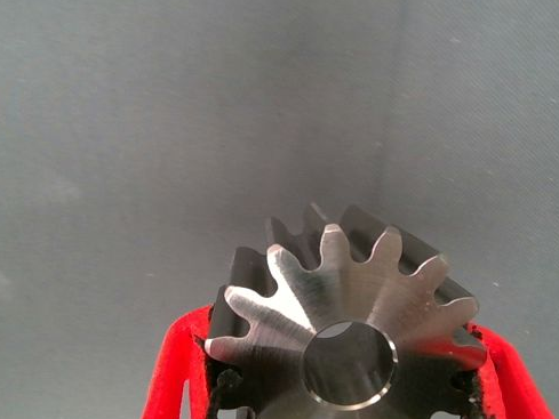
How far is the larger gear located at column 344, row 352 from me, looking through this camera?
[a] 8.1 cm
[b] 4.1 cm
a
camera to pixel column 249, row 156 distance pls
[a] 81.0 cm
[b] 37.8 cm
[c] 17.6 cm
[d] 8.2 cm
c
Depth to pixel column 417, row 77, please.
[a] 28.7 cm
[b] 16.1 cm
b
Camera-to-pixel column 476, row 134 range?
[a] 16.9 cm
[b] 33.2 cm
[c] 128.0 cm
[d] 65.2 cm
a
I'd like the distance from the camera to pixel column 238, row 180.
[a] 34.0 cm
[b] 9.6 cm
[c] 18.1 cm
c
